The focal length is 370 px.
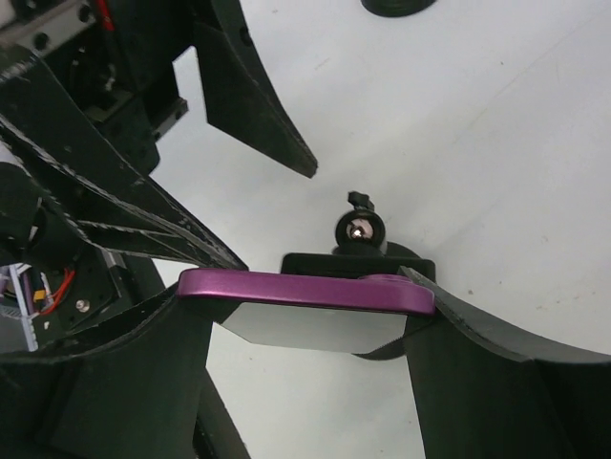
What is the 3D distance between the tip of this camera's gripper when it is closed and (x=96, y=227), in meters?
0.108

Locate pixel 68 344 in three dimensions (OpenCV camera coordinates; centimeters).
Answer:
(-4.9, 2.3, 7.5)

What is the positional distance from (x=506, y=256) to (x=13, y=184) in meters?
0.477

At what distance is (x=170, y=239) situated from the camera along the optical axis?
171 mm

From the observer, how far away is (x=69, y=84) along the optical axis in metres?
0.158

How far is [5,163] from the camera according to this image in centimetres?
36.6

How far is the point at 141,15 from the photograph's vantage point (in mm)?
160

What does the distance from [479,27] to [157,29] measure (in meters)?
0.426

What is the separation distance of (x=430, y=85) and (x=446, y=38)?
7.5 centimetres

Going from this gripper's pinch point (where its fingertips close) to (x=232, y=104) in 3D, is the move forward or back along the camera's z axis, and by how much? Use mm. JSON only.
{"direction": "forward", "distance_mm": 56}

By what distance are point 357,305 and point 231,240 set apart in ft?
1.085

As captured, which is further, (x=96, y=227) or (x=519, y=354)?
(x=96, y=227)

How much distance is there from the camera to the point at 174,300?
4.14 inches

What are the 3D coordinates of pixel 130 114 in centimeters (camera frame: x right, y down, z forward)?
(-8.8, -5.8, 18.1)

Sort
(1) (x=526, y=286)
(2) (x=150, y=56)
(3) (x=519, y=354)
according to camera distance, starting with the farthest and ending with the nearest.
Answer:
(1) (x=526, y=286)
(2) (x=150, y=56)
(3) (x=519, y=354)

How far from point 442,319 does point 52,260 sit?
1.479 feet

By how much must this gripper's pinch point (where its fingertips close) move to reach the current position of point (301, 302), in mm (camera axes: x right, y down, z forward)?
(-1, 3, -46)

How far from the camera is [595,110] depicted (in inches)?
14.90

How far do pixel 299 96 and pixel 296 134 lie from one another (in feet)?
0.956

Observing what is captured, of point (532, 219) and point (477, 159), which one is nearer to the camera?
point (532, 219)

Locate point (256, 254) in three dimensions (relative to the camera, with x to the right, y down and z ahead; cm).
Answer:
(-5.8, 2.4, 40.4)

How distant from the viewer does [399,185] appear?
0.396 metres

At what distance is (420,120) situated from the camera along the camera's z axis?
42.0 centimetres

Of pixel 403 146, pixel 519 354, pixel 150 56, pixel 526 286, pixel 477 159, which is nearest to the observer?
pixel 519 354

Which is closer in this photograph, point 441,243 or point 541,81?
point 441,243

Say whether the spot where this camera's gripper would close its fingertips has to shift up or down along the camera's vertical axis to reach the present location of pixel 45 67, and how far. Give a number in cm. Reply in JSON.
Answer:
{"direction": "up", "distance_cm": 7.0}

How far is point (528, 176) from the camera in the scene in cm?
36.9
